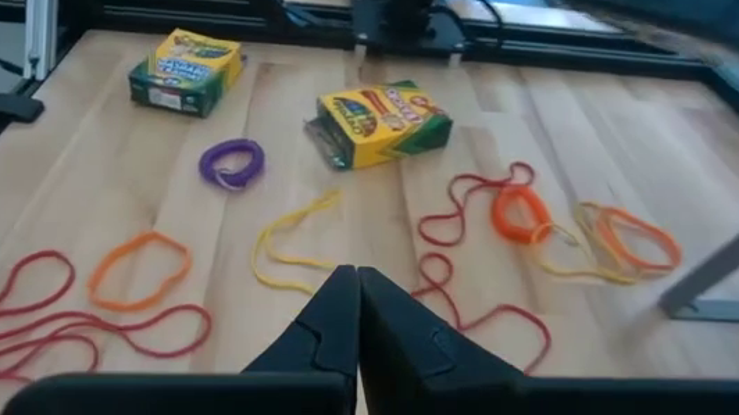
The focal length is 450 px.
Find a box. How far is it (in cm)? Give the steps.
Pixel: (186, 74)
Opposite edges: (142, 62), (233, 83)
Span in pixels = √((233 − 142)² + (83 − 62)²) = 93 px
Real span ≈ 8.4 cm
Depth = focal length × real span / span in pixels = 450 × 8.4 / 93 = 40.6 cm
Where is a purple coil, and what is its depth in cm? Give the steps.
Pixel: (232, 181)
Opposite edges: (199, 164), (263, 164)
Span in pixels = 263 − 199 = 64 px
Real span ≈ 5.0 cm
Depth = focal length × real span / span in pixels = 450 × 5.0 / 64 = 35.2 cm
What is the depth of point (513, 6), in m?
0.623
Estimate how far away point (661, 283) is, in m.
0.318
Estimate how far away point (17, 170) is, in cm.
34.3
